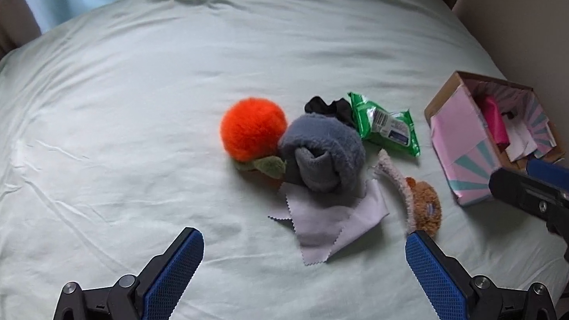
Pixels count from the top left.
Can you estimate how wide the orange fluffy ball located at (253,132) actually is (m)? 0.072 m
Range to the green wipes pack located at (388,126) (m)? 0.293 m
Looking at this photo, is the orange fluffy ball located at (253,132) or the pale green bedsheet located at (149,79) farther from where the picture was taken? The pale green bedsheet
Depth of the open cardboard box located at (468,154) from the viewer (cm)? 27.3 cm
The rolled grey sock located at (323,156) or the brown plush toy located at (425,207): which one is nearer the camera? The rolled grey sock
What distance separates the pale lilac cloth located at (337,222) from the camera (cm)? 24.4 cm
